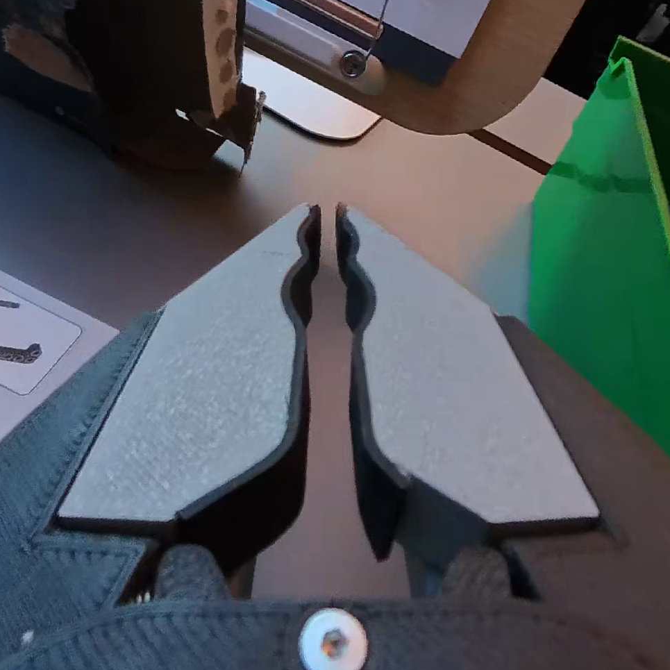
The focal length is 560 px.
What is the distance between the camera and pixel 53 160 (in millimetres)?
238

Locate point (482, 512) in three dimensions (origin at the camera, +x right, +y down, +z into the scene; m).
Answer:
(0.017, 0.020, 0.069)

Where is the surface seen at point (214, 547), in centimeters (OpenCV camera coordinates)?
(-1.4, 2.4, 7.1)

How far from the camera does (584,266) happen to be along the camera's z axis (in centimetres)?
22.5

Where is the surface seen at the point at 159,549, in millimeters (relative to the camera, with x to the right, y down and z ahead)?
(-20, 23, 66)

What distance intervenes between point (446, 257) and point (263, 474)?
9.19 inches

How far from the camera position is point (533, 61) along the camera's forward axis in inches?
9.37

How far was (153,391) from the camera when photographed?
0.269 ft

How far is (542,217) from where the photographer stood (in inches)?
12.40

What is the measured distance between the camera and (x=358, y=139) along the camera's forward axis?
32.8 centimetres

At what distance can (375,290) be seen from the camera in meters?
0.101

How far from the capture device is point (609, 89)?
26.7 cm

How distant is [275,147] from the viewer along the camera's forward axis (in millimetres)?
295
